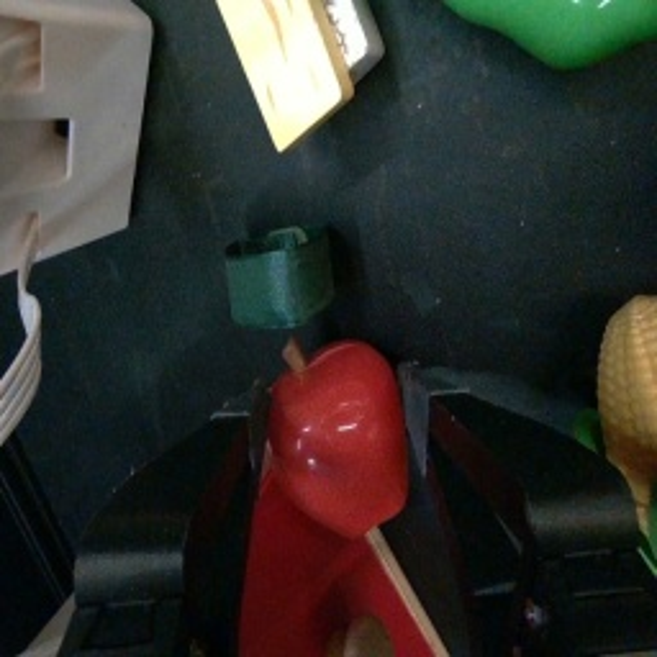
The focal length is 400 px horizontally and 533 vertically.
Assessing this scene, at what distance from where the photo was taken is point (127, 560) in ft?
0.226

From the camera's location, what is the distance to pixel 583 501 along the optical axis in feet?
0.238

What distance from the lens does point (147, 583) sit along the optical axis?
2.70 inches

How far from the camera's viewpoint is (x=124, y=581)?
6.8cm

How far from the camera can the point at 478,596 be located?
0.100m

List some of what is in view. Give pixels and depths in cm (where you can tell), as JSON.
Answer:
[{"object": "tan block", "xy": [296, 73]}, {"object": "red apple", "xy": [334, 442], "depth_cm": 12.9}]

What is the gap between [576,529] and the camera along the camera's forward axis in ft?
0.236

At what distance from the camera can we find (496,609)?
0.100 meters

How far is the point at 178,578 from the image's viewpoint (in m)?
0.068
